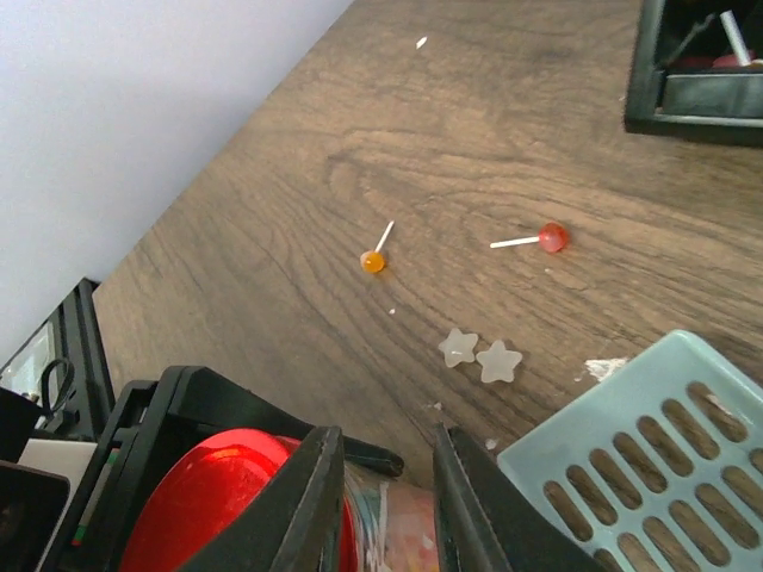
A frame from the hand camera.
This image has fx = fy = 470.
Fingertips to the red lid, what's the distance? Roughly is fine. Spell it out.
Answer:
Five centimetres.
